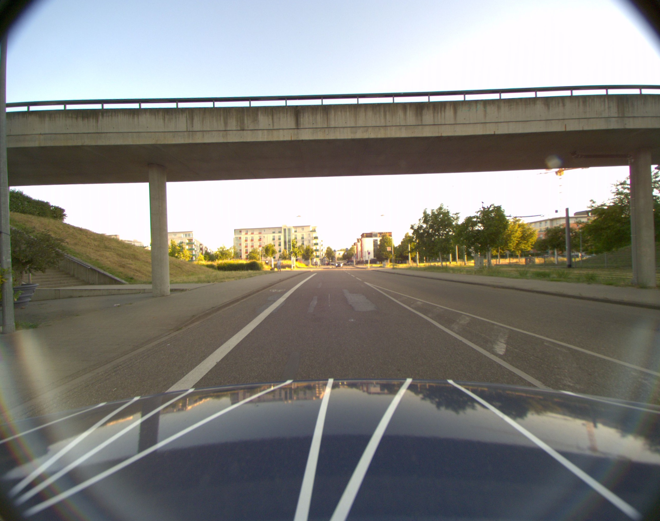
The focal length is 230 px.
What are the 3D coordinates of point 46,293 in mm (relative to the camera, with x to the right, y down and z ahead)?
(-13656, 1480, 11114)

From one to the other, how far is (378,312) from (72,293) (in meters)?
14.6

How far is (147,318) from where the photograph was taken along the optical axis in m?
6.49

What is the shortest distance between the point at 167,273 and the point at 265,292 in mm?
4286

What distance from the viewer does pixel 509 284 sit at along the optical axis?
13.0 meters

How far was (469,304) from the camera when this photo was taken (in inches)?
323

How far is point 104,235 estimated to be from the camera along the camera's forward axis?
73.4 ft

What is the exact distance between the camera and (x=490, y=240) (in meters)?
19.3

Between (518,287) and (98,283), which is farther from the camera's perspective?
(98,283)

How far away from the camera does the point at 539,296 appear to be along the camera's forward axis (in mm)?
9926

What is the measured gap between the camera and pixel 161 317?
21.6ft

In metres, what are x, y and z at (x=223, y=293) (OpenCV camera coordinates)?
(-5.22, 1.46, 11.19)

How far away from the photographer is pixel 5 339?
4785 mm

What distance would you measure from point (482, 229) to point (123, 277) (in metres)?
27.5

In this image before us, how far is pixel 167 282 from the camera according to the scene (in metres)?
9.95

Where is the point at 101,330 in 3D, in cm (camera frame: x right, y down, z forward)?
(-545, 160, 550)

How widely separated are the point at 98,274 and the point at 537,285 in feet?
83.4

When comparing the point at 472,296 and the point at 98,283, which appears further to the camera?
the point at 98,283

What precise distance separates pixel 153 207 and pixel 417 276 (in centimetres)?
1926

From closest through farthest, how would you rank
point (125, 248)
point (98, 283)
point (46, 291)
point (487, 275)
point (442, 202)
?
point (46, 291)
point (98, 283)
point (487, 275)
point (125, 248)
point (442, 202)

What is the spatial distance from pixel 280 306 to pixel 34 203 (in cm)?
2451

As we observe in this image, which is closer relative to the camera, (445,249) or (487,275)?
(487,275)

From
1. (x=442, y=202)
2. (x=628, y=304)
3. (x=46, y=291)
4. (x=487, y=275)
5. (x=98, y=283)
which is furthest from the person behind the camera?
(x=442, y=202)
